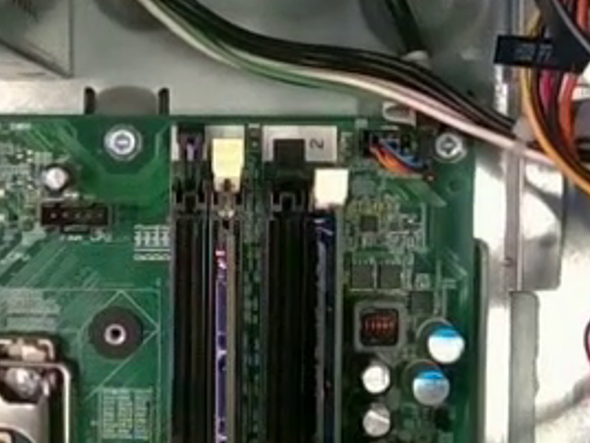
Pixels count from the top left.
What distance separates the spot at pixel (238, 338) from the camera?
0.191 m
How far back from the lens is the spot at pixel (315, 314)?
0.189 m
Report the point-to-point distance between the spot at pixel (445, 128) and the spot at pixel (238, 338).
0.065 m
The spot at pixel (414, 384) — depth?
0.195 m
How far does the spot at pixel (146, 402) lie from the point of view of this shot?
0.197 m
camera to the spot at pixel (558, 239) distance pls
0.212 m
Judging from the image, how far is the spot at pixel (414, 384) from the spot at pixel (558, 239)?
0.049 m
